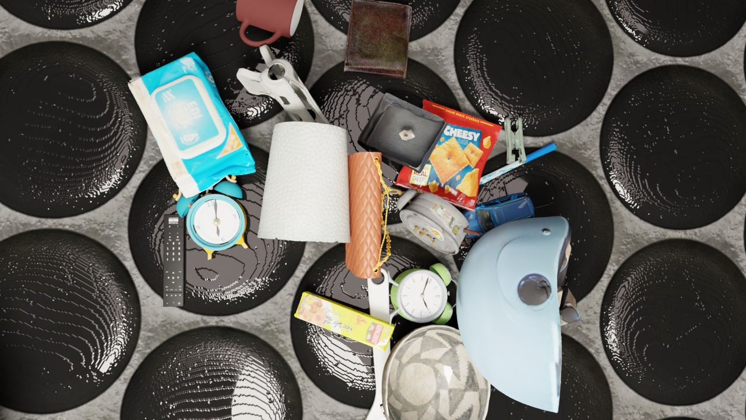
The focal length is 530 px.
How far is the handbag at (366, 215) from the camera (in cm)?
77.8
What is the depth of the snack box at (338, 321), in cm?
80.9
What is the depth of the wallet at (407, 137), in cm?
82.1
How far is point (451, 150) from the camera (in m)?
0.814
